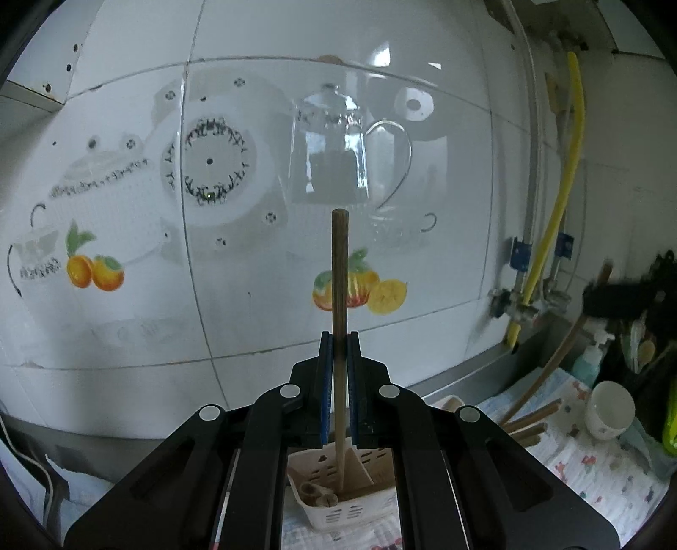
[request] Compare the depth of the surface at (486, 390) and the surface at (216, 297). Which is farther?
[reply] The surface at (486, 390).
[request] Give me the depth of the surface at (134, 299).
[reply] 162mm.
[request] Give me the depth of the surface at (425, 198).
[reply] 238mm.
